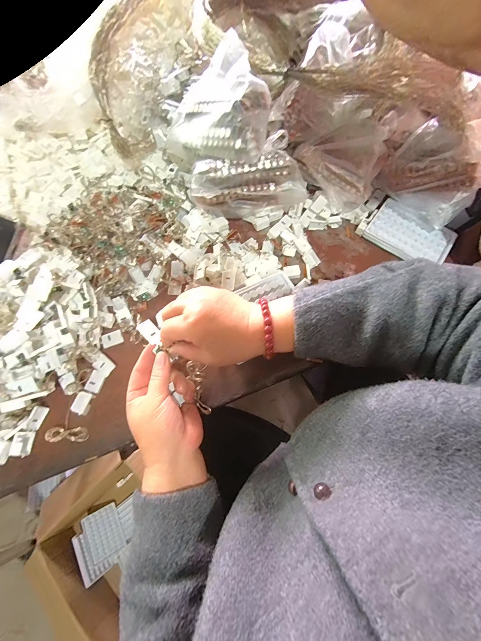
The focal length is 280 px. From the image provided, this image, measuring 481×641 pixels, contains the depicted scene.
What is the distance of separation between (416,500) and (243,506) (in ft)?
0.495

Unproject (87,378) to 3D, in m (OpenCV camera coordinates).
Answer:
(-0.200, 0.076, 0.367)

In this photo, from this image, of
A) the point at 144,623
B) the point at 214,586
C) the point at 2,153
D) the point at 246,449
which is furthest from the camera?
the point at 246,449

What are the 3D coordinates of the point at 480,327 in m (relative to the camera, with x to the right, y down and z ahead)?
(0.196, 0.005, 0.226)

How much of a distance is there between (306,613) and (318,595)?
0.014 m

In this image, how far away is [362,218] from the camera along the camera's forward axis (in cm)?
48.1

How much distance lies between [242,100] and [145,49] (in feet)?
0.938

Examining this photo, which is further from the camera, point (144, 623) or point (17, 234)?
point (17, 234)

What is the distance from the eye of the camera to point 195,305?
0.868 feet

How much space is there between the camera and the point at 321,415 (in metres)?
0.280

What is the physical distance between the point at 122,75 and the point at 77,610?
1.195 meters

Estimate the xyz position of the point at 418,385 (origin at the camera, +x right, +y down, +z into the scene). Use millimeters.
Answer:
(140, 51, 219)

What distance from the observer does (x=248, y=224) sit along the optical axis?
0.485m

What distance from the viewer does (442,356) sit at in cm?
25.8

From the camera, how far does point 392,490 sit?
207mm

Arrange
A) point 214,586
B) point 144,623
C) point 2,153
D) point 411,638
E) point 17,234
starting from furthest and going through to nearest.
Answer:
point 2,153 > point 17,234 > point 144,623 > point 214,586 > point 411,638

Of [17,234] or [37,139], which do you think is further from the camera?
[37,139]

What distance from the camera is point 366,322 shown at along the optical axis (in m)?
0.263

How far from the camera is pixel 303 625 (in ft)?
0.596

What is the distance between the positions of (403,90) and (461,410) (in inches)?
15.55

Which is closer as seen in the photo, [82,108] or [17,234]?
[17,234]

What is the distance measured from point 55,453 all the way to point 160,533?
172 mm

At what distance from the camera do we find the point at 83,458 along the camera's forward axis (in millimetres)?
338
